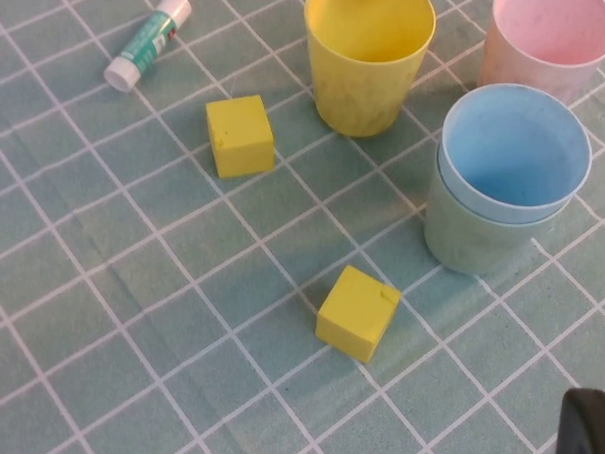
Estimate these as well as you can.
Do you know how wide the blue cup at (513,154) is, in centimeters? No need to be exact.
8 centimeters

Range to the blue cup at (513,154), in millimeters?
394 millimeters

